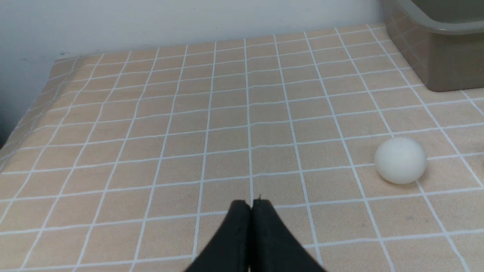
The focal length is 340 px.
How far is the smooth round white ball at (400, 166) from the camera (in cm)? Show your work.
Actual size ≈ 3.8 cm
Edges: (400, 137), (400, 184)
Size in pixels = 184 − 137 = 47 px
Depth = focal length × actual size / size in pixels = 340 × 3.8 / 47 = 27.5 cm
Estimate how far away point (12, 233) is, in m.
0.302
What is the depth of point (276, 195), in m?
0.299
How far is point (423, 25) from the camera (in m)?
0.318
